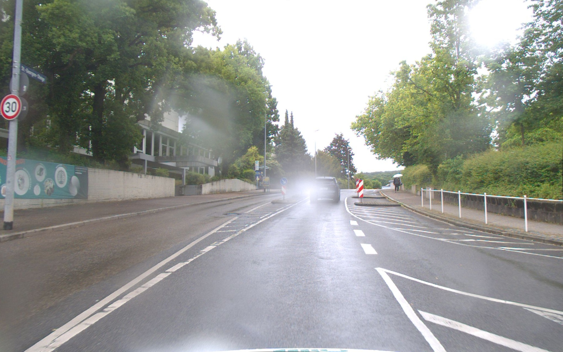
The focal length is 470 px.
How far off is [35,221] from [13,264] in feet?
22.1

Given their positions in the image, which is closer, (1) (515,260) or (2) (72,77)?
(1) (515,260)

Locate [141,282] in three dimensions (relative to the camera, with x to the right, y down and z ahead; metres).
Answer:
(-2.10, 1.50, 6.87)

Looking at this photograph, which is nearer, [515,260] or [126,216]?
[515,260]

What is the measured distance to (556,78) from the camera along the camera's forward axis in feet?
68.2

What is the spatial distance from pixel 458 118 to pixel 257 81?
20.9 meters

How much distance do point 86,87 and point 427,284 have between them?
21.8 meters

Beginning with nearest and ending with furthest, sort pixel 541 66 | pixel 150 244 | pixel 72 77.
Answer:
1. pixel 150 244
2. pixel 72 77
3. pixel 541 66

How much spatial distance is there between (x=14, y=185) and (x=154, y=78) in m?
13.2

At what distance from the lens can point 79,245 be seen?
10.1m

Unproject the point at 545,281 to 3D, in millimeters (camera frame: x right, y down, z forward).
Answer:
(4079, 1618, 7440)

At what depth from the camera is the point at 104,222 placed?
14742 millimetres

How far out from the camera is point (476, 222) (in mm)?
15963

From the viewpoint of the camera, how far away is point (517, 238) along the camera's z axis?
12912 mm

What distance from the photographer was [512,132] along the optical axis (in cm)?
2250

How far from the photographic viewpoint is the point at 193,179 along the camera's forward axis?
130 feet

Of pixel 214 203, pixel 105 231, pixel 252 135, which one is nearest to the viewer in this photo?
pixel 105 231

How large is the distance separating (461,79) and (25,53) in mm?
23184

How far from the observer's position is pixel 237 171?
5947 cm

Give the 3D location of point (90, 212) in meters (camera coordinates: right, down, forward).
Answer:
(-7.32, 1.40, 17.69)

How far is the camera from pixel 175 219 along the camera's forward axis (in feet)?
54.7

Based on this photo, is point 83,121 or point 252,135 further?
point 252,135

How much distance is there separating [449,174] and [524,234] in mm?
13929
